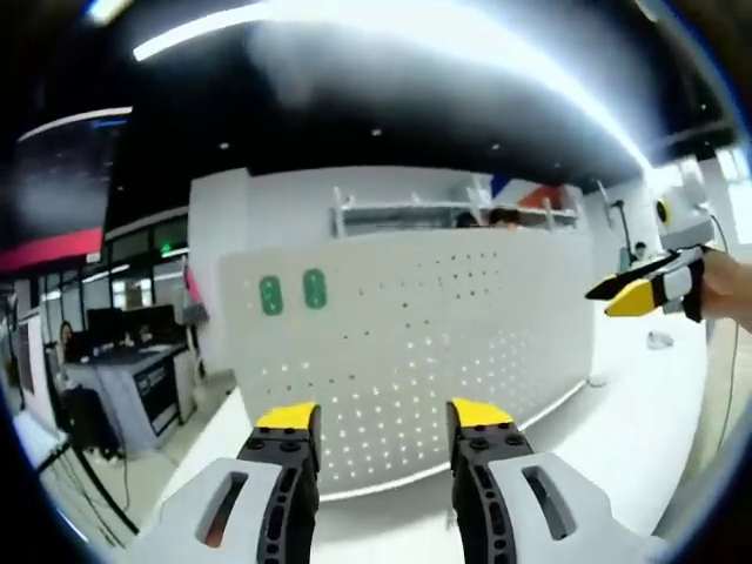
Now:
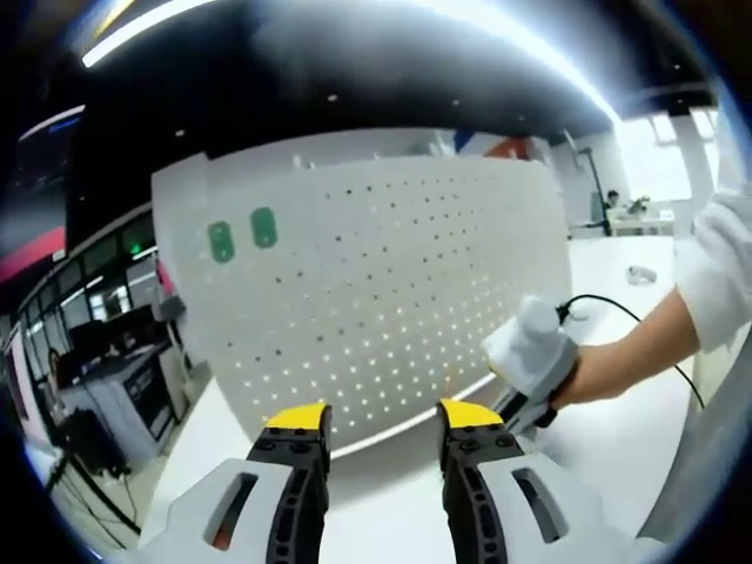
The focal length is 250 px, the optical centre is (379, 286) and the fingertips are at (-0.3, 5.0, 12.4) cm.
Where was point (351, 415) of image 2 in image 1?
[356, 456]
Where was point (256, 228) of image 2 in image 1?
[307, 289]
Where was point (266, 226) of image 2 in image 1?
[317, 288]
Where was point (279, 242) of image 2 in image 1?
[327, 305]
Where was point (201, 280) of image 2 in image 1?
[247, 327]
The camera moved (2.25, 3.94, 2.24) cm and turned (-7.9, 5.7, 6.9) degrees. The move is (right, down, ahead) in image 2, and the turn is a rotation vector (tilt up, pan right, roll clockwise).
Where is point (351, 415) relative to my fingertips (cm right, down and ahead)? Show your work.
In image 1: (356, 456)
Lens distortion: too large to triangulate
Depth ≈ 29.9 cm
Right of the camera ≈ -3.7 cm
Down from the camera ≈ 17.0 cm
Offset = (right, down, depth) - fingertips = (-3.7, 17.0, 29.9) - (-0.3, 5.0, 12.4) = (-3.4, 12.0, 17.5) cm
Would the fingertips close on that exact spot? no
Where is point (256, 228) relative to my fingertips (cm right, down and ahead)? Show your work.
In image 1: (307, 289)
Lens distortion: too large to triangulate
Depth ≈ 24.3 cm
Right of the camera ≈ -13.3 cm
Down from the camera ≈ -6.3 cm
Offset = (right, down, depth) - fingertips = (-13.3, -6.3, 24.3) - (-0.3, 5.0, 12.4) = (-13.0, -11.3, 11.9) cm
Would the fingertips close on that exact spot? no
